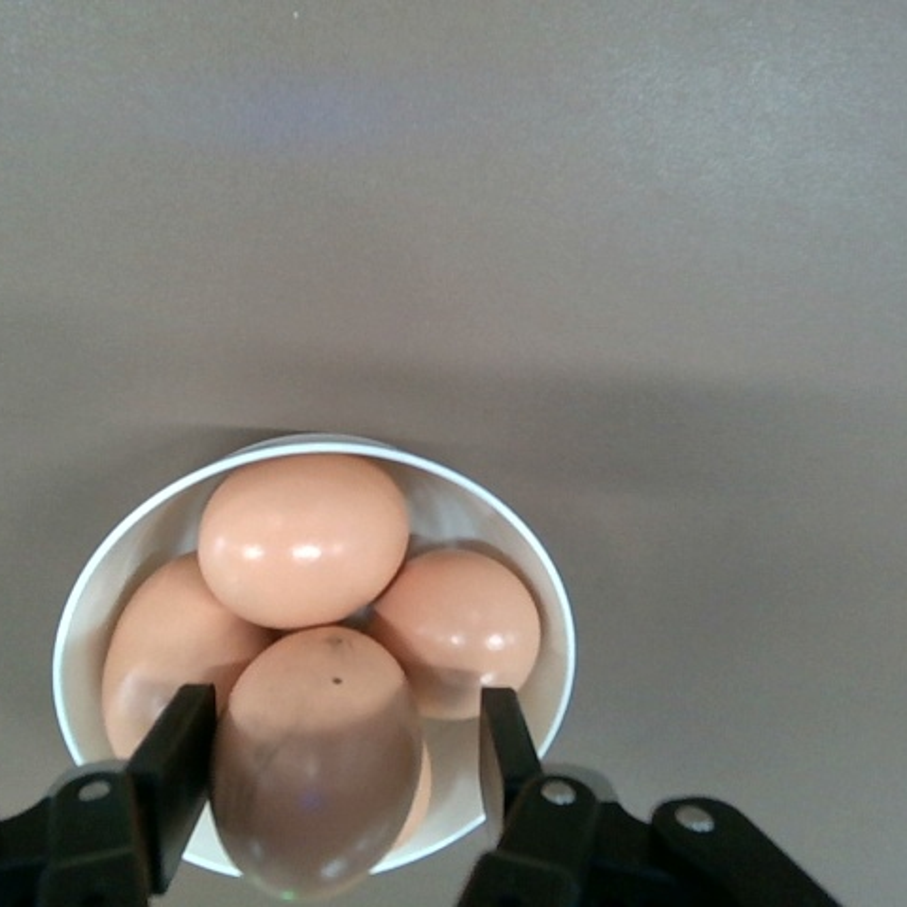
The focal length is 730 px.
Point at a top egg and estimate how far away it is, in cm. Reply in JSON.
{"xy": [318, 775], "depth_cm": 13.1}
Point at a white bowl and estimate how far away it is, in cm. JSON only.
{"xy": [552, 609], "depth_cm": 17.6}
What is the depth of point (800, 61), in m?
0.181
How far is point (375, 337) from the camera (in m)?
0.190
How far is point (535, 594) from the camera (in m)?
0.181
